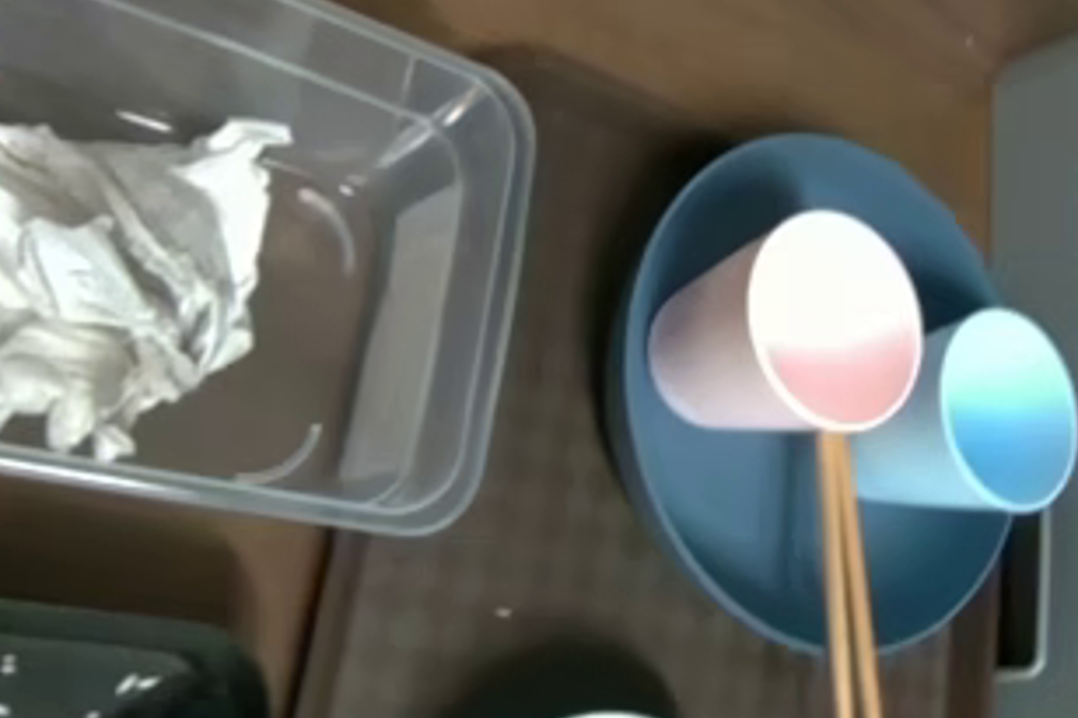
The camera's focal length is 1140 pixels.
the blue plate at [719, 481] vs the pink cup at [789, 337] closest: The pink cup
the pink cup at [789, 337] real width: 9.5 cm
